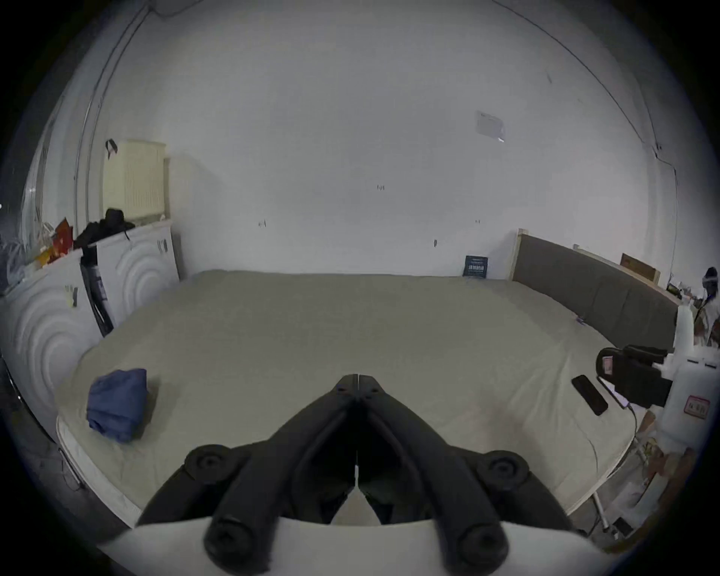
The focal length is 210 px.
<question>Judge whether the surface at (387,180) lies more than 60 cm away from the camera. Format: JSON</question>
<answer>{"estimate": true}</answer>
